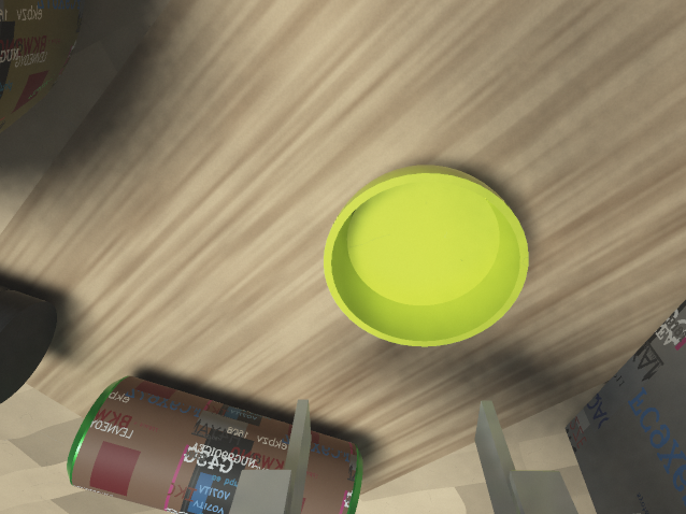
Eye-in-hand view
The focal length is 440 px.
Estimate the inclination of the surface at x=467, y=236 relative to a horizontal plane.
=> 0°
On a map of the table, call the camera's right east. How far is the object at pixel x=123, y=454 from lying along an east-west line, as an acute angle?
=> 19°
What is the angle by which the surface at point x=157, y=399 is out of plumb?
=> 13°
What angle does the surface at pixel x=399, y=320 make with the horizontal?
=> 79°
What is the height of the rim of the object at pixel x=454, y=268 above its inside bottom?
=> 1.9 cm
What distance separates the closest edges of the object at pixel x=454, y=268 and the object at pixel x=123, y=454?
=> 8.4 cm
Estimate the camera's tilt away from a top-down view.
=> 32°
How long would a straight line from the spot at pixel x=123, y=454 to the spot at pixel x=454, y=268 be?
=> 16.8 cm
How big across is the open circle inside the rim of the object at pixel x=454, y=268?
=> 6.8 cm
